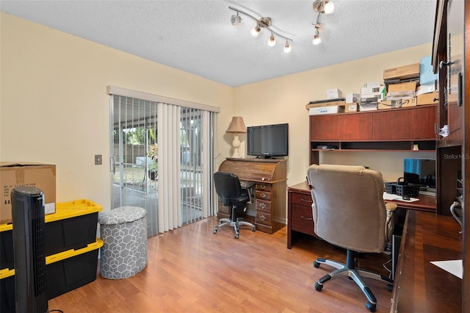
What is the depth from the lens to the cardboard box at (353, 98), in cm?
281.6
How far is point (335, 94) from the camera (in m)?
2.967
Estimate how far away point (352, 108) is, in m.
2.785
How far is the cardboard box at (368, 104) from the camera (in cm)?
265.6
